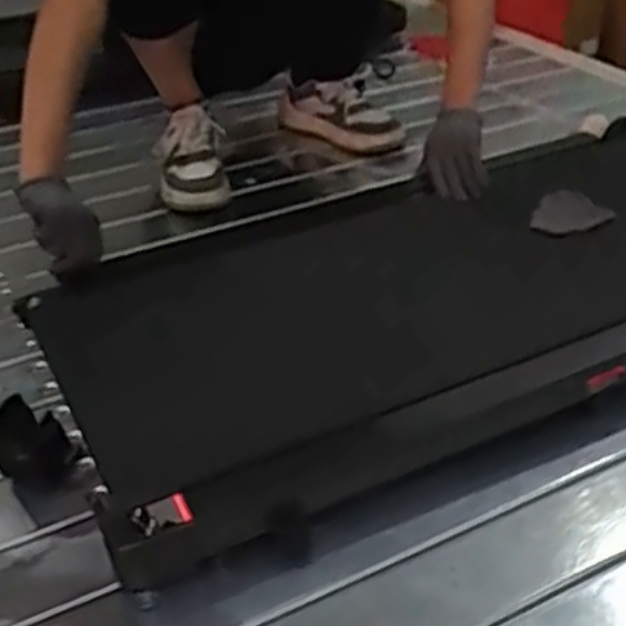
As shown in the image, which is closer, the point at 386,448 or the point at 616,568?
the point at 616,568

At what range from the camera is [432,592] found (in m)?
0.735

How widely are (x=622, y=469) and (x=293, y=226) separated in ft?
1.875

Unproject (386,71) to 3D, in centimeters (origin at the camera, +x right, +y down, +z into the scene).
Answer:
(17.7, -56.2, 210.7)

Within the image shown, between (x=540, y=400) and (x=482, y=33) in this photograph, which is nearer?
(x=540, y=400)

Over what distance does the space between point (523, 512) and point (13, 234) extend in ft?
3.079

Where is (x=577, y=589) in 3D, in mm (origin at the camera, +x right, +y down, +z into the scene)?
(232, 242, 726)

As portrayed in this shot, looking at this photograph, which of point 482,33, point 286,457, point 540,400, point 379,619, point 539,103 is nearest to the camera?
point 379,619

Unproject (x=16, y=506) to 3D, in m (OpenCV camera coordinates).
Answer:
(-0.304, 0.200, 0.900)

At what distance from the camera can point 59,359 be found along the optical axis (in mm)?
1075

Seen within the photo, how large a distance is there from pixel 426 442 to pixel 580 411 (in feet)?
0.628

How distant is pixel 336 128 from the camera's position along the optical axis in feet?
5.607

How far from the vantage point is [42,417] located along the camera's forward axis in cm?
87.9

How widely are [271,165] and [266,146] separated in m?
0.097

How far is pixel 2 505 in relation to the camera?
903mm

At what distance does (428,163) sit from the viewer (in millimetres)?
1317

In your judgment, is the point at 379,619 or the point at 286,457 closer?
the point at 379,619

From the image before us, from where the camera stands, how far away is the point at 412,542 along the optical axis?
786 mm

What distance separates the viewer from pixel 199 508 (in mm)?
768

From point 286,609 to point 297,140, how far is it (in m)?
1.147

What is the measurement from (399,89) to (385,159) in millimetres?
458

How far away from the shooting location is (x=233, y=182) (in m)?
1.555

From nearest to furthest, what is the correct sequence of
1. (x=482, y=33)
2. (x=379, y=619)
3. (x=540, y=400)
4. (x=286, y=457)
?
(x=379, y=619), (x=286, y=457), (x=540, y=400), (x=482, y=33)
